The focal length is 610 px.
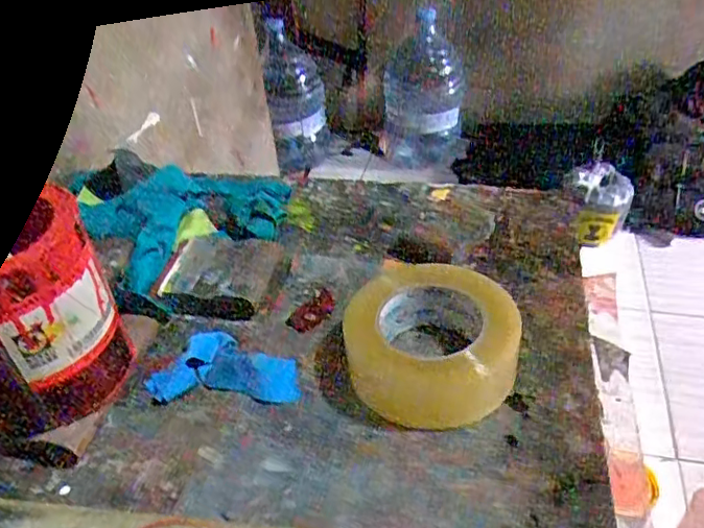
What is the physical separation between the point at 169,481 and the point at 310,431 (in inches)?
4.01

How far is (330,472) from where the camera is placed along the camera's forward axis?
417 mm

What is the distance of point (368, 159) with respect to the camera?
2.052m

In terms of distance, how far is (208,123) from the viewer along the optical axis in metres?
0.998

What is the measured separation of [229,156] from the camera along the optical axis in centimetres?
107.6

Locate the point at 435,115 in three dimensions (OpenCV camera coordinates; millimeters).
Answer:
(236, -423, 1738)

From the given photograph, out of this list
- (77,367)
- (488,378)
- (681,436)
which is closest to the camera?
(77,367)

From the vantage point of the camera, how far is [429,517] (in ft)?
1.277

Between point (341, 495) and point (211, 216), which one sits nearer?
point (341, 495)

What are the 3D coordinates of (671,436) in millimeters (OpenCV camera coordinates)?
(587, 318, 1125)

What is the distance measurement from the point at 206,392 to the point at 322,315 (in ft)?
0.386

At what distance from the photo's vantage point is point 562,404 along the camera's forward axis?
0.449 m

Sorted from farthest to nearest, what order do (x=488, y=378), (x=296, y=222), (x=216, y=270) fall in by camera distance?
(x=296, y=222) > (x=216, y=270) > (x=488, y=378)

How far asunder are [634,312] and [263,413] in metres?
1.160

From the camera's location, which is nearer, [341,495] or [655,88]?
[341,495]

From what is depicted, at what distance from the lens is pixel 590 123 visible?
4.265 ft

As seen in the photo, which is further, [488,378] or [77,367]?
[488,378]

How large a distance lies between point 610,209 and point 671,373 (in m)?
0.429

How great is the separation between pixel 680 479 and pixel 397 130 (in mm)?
1227

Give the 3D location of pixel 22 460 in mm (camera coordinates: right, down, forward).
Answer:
(-233, 139, 432)

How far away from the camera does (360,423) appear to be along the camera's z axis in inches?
17.49

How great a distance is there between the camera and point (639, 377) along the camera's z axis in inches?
47.79

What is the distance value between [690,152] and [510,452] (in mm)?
1440
